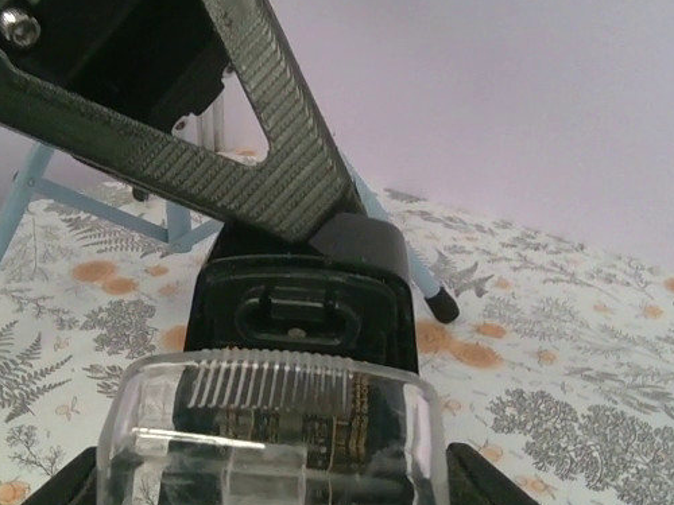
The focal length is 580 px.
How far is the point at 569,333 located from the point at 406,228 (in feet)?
0.702

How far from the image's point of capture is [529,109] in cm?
61.2

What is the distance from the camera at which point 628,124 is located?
0.563 m

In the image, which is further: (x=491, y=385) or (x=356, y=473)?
(x=491, y=385)

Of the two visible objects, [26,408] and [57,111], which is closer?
[57,111]

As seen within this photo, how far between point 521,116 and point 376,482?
60.0 centimetres

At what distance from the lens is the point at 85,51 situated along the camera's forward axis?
0.113m

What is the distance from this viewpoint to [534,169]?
24.71 inches

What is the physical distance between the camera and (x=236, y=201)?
102 millimetres

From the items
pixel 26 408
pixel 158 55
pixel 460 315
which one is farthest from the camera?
pixel 460 315

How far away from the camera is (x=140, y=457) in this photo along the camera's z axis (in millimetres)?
69

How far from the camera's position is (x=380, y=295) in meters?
0.099

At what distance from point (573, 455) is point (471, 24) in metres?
0.445

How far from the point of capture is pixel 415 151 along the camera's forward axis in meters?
0.704

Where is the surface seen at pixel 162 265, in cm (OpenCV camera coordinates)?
(-16.0, 1.2, 51.6)

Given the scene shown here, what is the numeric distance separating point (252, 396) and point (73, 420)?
310 millimetres

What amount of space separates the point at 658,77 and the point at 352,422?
0.566 meters

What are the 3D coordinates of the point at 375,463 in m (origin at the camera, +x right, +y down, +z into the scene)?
(0.005, 0.026, 0.071)

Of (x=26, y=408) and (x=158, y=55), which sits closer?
(x=158, y=55)

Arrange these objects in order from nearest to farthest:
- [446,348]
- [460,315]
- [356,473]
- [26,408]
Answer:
1. [356,473]
2. [26,408]
3. [446,348]
4. [460,315]

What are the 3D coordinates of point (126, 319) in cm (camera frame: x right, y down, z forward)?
(-16.4, 5.2, 43.2)

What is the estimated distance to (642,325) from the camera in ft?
1.568

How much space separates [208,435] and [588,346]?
428 mm
